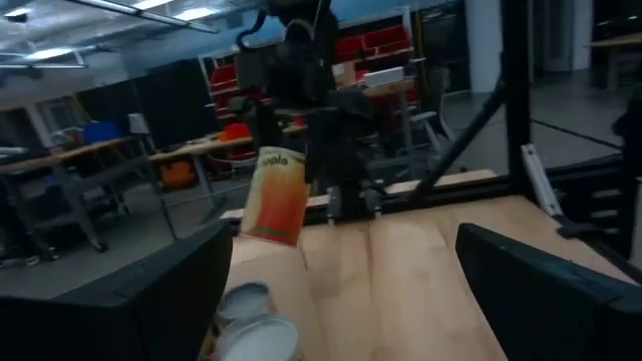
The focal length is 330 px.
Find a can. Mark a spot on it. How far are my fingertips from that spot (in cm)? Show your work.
Where the fingertips would meet: pixel (353, 240), depth ≈ 11.0 cm
Can: pixel (279, 190), depth ≈ 34.5 cm
Ahead = object depth - fingertip depth = 34.5 - 11.0 = 23.5 cm
Right of the fingertips ≈ -5.7 cm
Down from the fingertips ≈ -1.2 cm
Straight-line distance = √(ahead² + right² + down²) = √(23.5² + (-5.7)² + (-1.2)²) = 24.2 cm
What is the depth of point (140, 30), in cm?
465.4
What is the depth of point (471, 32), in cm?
466.6
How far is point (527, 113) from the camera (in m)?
0.637
